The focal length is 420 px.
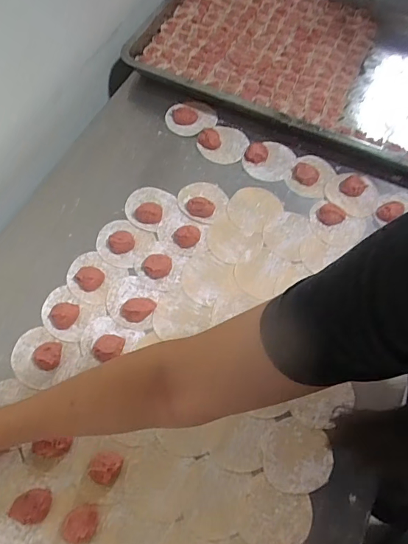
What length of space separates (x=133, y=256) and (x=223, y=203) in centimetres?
15.8

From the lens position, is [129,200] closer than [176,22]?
Yes

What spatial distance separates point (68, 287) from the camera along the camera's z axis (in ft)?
1.930

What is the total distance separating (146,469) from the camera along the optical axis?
490 mm

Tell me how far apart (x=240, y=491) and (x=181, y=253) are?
1.023 ft

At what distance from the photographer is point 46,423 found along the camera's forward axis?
0.393 meters

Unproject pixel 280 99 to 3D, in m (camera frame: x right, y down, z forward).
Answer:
(0.126, -0.286, 0.703)

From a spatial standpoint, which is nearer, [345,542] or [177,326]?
[345,542]

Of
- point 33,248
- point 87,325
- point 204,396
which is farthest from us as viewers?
point 33,248

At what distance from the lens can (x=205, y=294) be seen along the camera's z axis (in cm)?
58.7

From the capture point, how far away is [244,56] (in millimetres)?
743

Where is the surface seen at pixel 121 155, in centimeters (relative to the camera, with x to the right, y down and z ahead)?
(-13.0, -18.4, 66.9)

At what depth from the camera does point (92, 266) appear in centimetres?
60.1

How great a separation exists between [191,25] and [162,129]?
0.219m

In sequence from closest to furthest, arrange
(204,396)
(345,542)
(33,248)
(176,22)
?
(204,396)
(345,542)
(33,248)
(176,22)

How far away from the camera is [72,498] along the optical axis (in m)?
0.474

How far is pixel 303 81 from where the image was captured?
71.7 centimetres

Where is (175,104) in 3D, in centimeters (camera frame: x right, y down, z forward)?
(-4.9, -28.9, 73.3)

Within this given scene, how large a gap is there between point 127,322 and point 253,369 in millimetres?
285

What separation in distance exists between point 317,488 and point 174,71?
668mm

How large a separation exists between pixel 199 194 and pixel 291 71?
0.281 meters

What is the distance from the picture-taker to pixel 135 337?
0.559 m

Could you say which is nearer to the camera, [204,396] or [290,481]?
[204,396]
